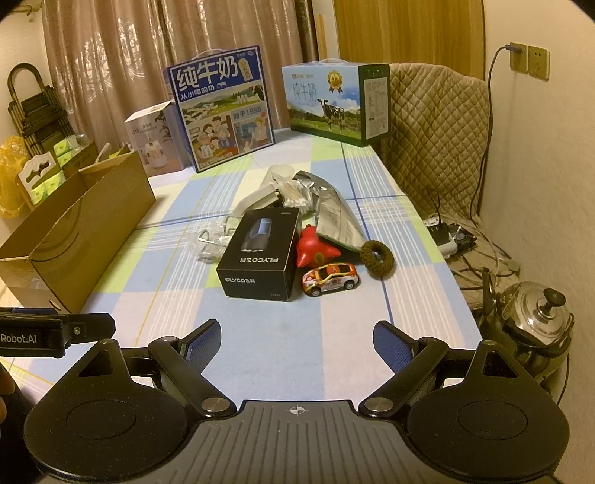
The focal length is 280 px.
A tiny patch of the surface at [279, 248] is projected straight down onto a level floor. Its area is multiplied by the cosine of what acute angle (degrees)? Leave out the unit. 2
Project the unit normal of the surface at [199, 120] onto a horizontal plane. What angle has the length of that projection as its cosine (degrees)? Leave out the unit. 1
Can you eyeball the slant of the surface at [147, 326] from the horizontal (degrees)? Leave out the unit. 0
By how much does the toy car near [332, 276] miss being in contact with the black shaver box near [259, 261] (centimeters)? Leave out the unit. 0.9
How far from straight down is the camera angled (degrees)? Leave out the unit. 51
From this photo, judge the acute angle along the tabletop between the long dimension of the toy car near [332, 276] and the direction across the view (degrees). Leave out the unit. 7
